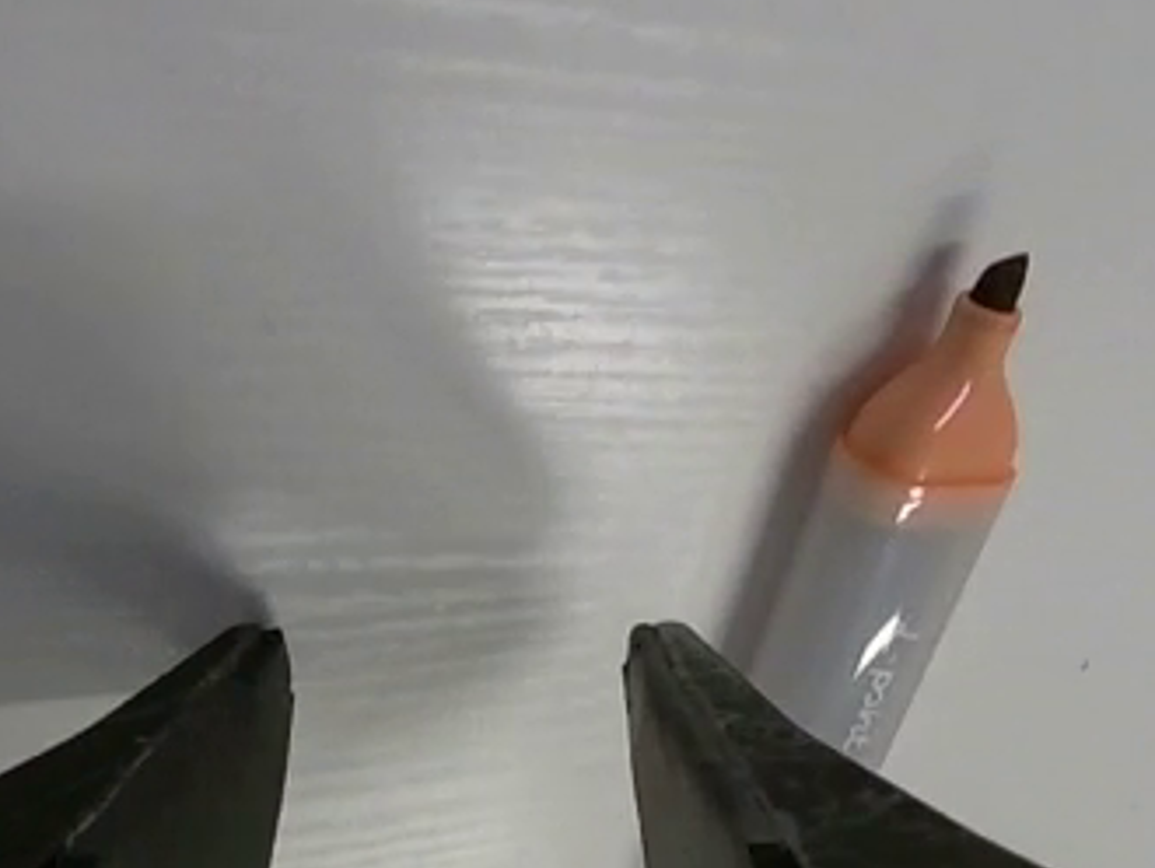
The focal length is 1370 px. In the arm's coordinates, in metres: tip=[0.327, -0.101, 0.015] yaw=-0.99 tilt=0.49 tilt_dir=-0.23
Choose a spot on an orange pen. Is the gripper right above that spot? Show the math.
Orange pen: pixel (918, 484)
Where the gripper would land: (435, 632)
Offset right in the image ≈ 0.055 m
Offset up in the image ≈ 0.011 m
Image right, in the arm's axes = (cos(yaw), sin(yaw)) = (cos(-0.99), sin(-0.99)) = (0.549, -0.836)
Image up, in the arm's axes = (-sin(yaw), cos(yaw)) = (0.836, 0.549)
Move = offset right * image right + offset up * image up = 0.055 * (0.549, -0.836) + 0.011 * (0.836, 0.549) = (0.039, -0.040) m
New position = tip + move = (0.327, -0.101) + (0.039, -0.040) = (0.366, -0.141) m
Distance to move = sqrt(0.039^2 + (-0.040)^2) = 0.056 m
Lined up (within 0.02 m)? 0.056 >= 0.02, so no
